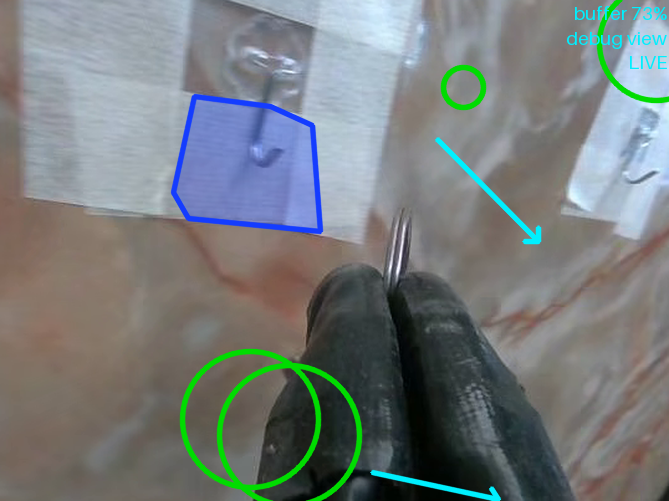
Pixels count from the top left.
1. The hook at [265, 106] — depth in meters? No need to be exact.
0.14 meters.
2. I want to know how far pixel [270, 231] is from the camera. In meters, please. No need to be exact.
0.16 meters.
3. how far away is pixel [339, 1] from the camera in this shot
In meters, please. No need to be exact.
0.14 meters.
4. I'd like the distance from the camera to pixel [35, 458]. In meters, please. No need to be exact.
0.15 meters.
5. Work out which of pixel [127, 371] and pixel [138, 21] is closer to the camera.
Pixel [138, 21].
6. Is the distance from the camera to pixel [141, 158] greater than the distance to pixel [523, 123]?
No.
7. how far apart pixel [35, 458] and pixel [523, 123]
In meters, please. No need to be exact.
0.20 meters.
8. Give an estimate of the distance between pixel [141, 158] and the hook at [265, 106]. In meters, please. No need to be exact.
0.04 meters.
